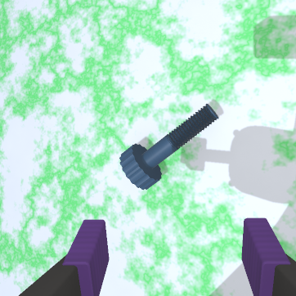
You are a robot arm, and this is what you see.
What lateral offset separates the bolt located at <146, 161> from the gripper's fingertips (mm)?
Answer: From here, 21 mm left.
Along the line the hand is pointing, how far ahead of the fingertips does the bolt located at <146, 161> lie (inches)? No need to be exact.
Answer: About 4 in, forward only.
